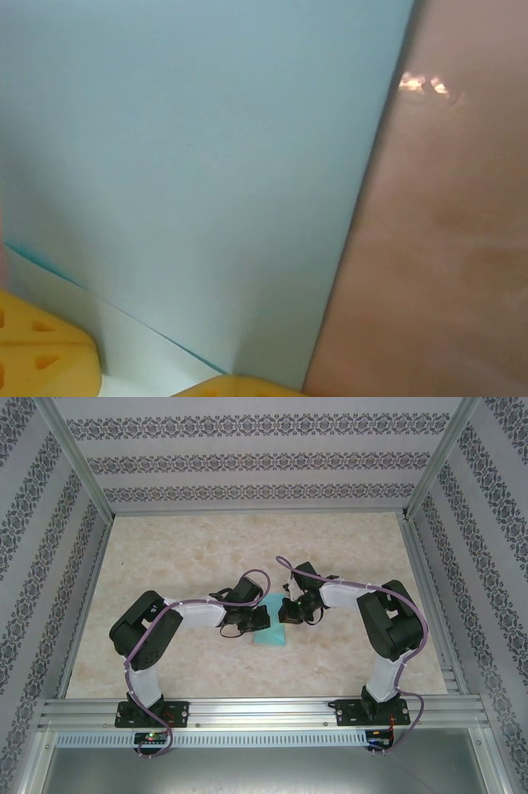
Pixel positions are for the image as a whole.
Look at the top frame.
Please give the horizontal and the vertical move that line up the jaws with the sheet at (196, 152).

Shift 0.8 cm to the left and 5.2 cm up.

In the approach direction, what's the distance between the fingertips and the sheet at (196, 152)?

0.8 cm forward.

